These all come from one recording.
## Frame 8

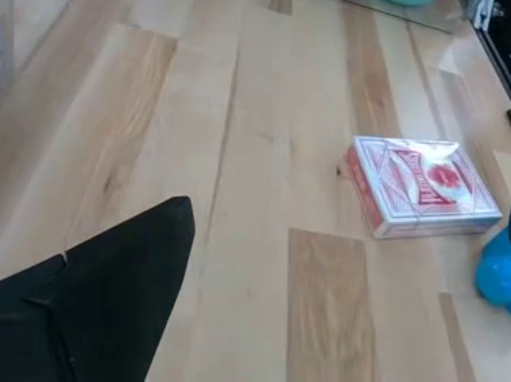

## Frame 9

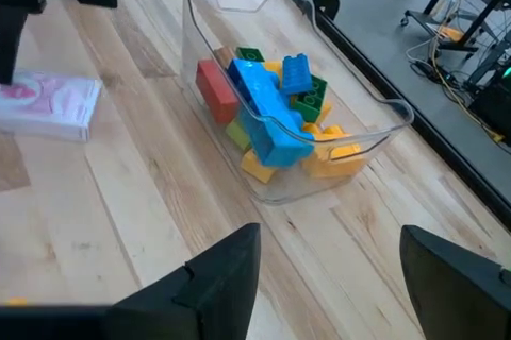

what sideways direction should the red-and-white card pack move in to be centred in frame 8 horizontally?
left
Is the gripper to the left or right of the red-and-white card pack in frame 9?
right
